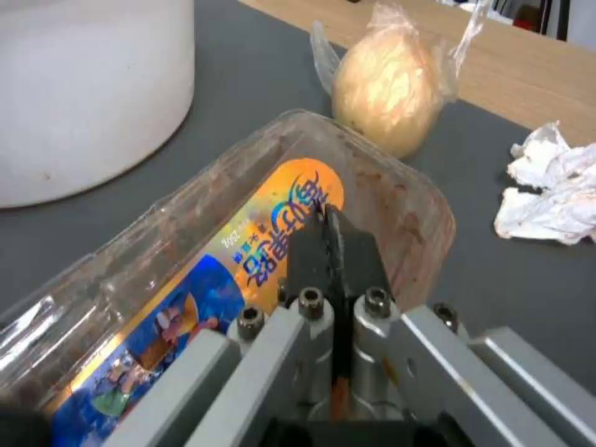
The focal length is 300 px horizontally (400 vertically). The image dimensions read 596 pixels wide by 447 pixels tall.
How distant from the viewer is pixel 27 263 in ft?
0.51

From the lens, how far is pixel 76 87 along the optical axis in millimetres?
151

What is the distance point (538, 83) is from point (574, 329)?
0.25m

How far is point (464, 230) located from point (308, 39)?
237 mm

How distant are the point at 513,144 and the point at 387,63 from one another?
0.413 feet

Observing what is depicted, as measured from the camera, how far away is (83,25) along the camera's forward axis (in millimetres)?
140

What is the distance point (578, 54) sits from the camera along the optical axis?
0.37 metres

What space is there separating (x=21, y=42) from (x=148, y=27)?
0.192 ft

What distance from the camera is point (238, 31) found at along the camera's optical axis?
0.34 metres

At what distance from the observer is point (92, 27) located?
144mm

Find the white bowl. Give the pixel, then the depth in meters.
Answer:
[87,94], 0.157 meters

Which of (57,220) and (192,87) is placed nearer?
(57,220)

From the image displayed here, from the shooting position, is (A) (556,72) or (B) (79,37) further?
(A) (556,72)

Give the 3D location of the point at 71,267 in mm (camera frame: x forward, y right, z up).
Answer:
(154, -117, -17)

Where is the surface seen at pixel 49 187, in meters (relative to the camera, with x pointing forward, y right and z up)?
(0.172, -0.142, 0.015)

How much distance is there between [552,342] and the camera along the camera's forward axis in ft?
0.48

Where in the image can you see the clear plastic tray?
(187, 241)

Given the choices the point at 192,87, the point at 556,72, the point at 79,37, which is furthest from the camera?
the point at 556,72

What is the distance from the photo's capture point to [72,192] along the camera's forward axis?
181mm
